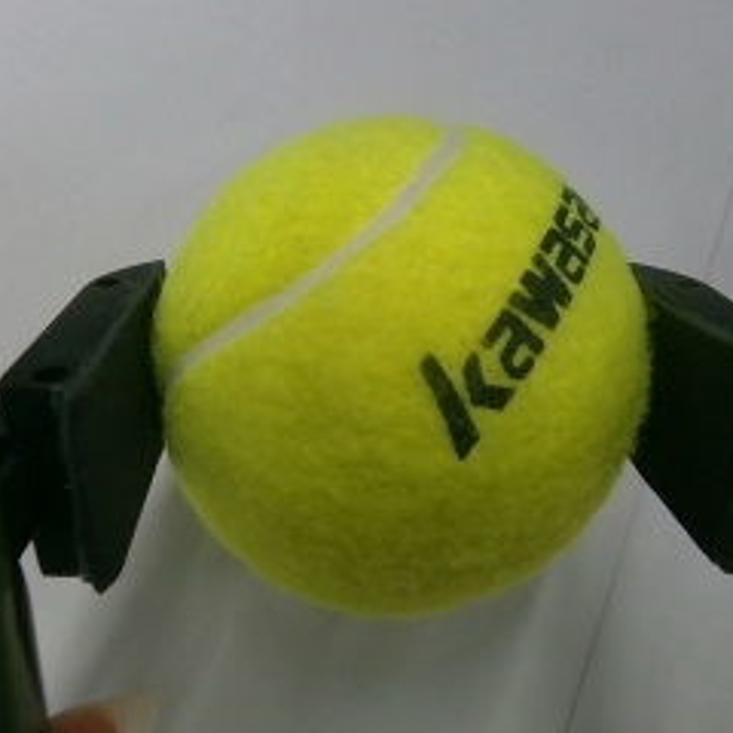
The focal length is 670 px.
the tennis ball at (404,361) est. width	2.4 in
